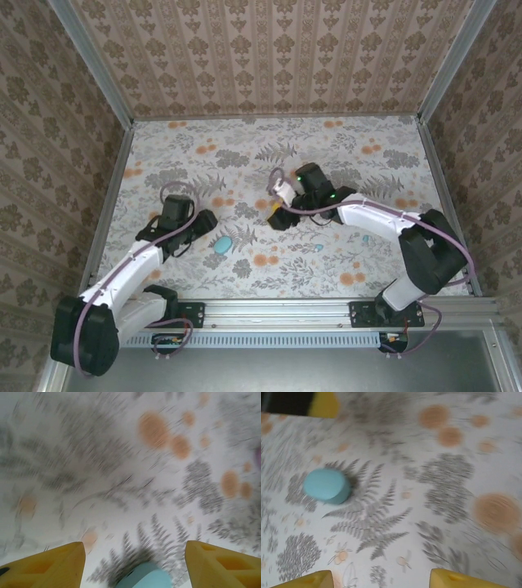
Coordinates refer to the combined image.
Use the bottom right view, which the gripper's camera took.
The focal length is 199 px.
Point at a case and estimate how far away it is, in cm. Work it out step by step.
Pixel: (327, 486)
Opposite edges: (305, 478), (351, 492)
Size in pixels = sqrt((351 - 305)**2 + (492 - 478)**2) = 48 px
Physical size ~ 6.1 cm
Depth = focal length * physical size / size in pixels = 199 * 6.1 / 48 = 25.3 cm
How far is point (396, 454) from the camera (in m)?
0.255
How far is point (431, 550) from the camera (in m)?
0.198
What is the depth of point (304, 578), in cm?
8.2
